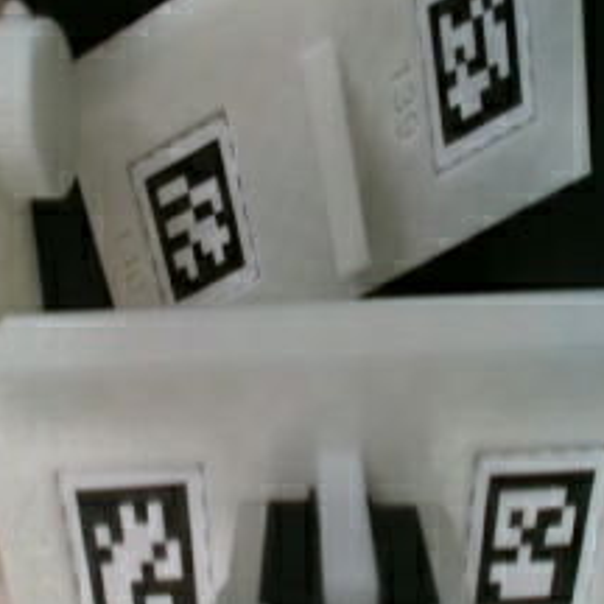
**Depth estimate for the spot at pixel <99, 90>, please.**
Around 11 cm.

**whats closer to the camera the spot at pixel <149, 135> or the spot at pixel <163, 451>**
the spot at pixel <163, 451>

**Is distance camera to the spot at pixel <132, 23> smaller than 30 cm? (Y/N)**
Y

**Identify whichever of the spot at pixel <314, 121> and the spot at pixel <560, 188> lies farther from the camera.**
The spot at pixel <560, 188> is the more distant one.

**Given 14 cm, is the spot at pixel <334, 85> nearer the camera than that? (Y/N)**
Y

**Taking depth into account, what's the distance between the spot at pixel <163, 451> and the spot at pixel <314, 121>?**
Close to 5 cm.

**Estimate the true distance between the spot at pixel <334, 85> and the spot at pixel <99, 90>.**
Around 6 cm, point to point.

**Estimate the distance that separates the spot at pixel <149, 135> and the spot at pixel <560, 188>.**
My estimate is 11 cm.

